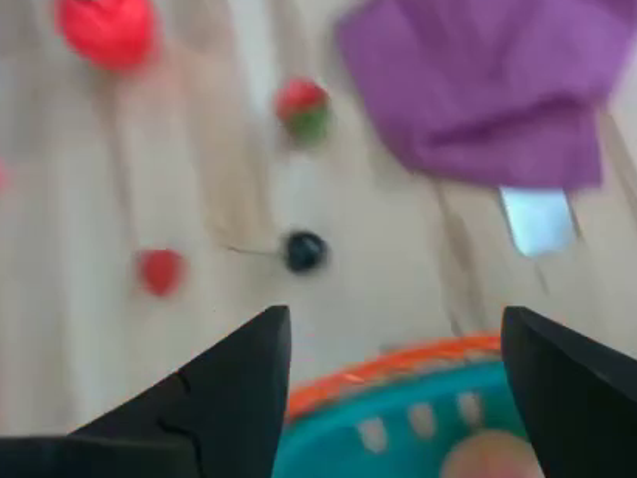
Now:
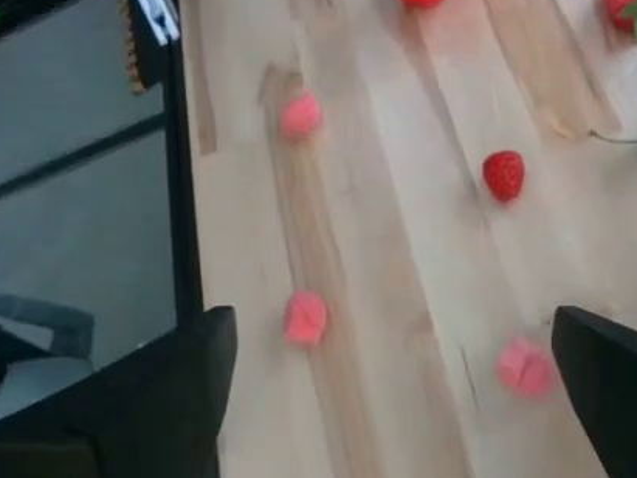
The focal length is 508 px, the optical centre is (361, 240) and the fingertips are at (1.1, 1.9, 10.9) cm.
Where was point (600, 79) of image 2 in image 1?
[267, 180]
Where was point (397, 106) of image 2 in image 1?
[80, 177]
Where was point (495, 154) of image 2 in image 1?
[153, 251]
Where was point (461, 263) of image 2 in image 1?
[115, 348]
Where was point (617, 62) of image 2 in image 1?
[285, 165]
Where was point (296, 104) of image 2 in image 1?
out of view
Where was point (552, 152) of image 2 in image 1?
[213, 247]
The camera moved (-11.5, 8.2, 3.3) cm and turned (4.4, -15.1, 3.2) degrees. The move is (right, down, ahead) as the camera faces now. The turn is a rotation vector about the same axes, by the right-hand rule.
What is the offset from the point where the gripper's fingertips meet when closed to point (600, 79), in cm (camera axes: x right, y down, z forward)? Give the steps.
Match in image 1: (267, 180)
Lens distortion: small
Without the rotation = (267, 180) rotated by (-4.4, 15.1, -3.2) degrees = (400, 222)
Disparity in x = 400 - 600 = -200 px
Pixels from centre = 400 - 361 = 39 px
Depth = (focal length * move right - pixels from centre * move ahead) / disparity = (508 * (-11.5) - 39 * 3.3) / (-200) = (-5842 - 128.7) / (-200) = -5970.7 / (-200) = 29.9 cm
Right of the camera = (x - centre x) * depth / focal length = (600 - 361) * 29.9 / 508 = 14.1 cm
Down from the camera = (y - centre y) * depth / focal length = (79 - 240) * 29.9 / 508 = -9.5 cm
Offset = (right, down, depth) - fingertips = (14.1, -9.5, 29.9) - (1.1, 1.9, 10.9) = (13.0, -11.4, 19.0) cm
Would closing now pinch that exact spot? no
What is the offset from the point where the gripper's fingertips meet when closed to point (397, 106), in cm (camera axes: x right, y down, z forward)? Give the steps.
Match in image 1: (80, 177)
Lens distortion: small
Without the rotation = (80, 177) rotated by (-4.4, 15.1, -3.2) degrees = (235, 231)
Disparity in x = 235 - 397 = -162 px
Pixels from centre = 235 - 361 = -126 px
Depth = (focal length * move right - pixels from centre * move ahead) / disparity = (508 * (-11.5) - (-126) * 3.3) / (-162) = (-5842 - (-415.8)) / (-162) = -5426.2 / (-162) = 33.5 cm
Right of the camera = (x - centre x) * depth / focal length = (397 - 361) * 33.5 / 508 = 2.4 cm
Down from the camera = (y - centre y) * depth / focal length = (106 - 240) * 33.5 / 508 = -8.8 cm
Offset = (right, down, depth) - fingertips = (2.4, -8.8, 33.5) - (1.1, 1.9, 10.9) = (1.3, -10.7, 22.6) cm
Would closing now pinch that exact spot? no
